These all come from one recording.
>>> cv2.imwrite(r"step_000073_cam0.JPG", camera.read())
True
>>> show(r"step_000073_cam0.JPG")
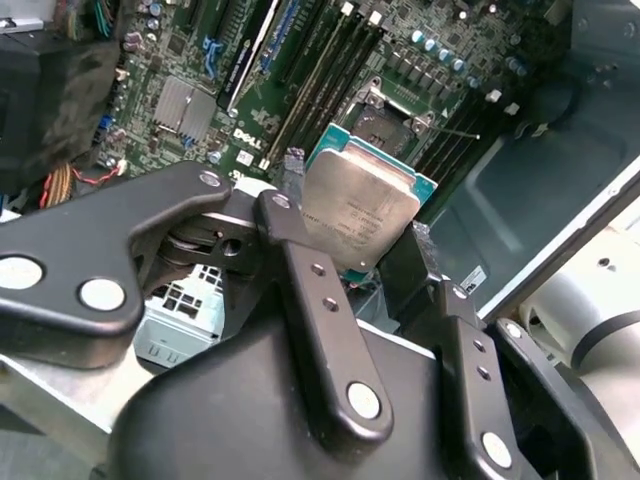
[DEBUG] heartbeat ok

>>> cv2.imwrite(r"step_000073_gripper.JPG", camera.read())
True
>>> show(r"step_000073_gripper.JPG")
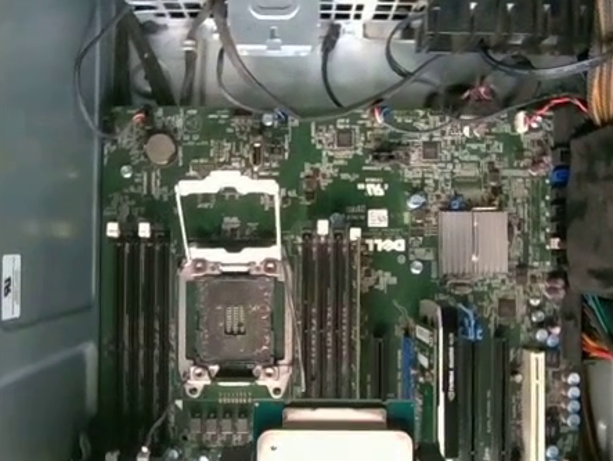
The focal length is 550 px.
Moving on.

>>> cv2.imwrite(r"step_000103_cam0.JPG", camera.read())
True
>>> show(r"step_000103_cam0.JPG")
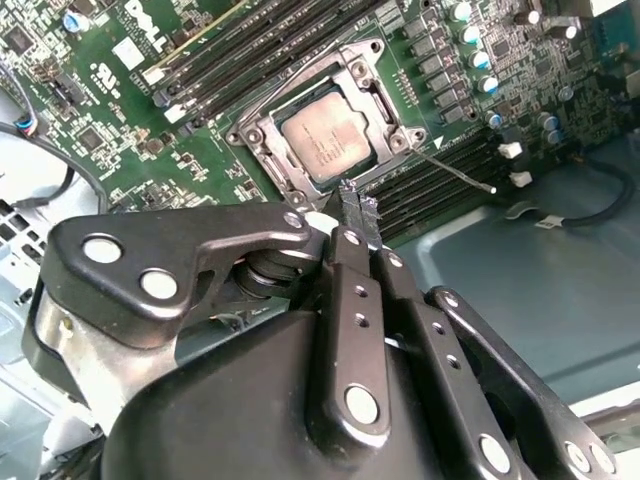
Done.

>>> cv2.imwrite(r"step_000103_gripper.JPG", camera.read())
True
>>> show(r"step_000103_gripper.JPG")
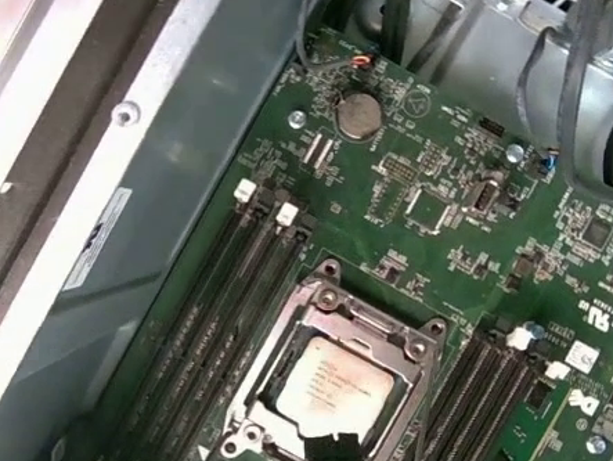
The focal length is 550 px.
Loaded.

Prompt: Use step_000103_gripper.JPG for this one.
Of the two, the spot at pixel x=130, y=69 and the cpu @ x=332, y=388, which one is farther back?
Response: The cpu @ x=332, y=388.

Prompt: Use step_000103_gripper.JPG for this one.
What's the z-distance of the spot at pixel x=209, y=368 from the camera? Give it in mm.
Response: Approximately 246 mm.

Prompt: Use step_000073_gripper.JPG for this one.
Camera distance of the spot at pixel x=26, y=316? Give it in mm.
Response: Approximately 271 mm.

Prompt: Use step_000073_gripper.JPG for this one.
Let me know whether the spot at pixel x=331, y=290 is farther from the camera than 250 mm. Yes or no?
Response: Yes.

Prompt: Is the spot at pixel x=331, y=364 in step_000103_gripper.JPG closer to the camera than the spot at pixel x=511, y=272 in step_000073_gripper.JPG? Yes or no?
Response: Yes.

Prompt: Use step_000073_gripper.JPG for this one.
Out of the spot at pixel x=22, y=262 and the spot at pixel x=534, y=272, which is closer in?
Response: The spot at pixel x=22, y=262.

